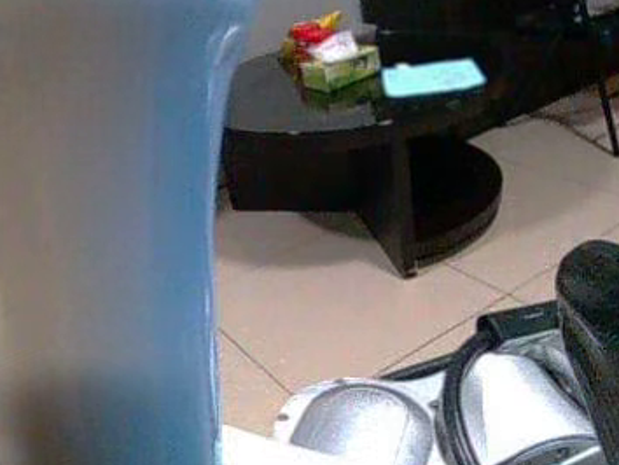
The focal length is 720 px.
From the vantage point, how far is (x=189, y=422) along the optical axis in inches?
2.61

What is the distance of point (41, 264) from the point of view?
6.0 centimetres

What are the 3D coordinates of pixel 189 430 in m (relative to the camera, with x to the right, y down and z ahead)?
(-0.011, 0.018, 0.066)

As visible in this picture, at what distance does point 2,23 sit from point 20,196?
0.047 ft

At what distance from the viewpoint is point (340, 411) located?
23.8cm

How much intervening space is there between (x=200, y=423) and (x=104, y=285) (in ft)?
0.055

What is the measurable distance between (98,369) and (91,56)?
2.7 centimetres

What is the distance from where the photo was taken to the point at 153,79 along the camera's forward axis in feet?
0.195

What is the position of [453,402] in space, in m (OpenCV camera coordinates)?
(0.050, 0.060, 0.255)

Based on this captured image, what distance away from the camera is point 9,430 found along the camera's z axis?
0.204 feet

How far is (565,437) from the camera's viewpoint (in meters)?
0.252

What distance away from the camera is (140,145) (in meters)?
0.060

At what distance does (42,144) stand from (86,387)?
21 mm

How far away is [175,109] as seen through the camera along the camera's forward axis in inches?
2.44

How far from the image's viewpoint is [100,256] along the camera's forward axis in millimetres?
61

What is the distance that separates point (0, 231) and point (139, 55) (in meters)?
0.019

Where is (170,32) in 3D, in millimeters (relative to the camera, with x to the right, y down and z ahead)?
(-12, -17, 59)
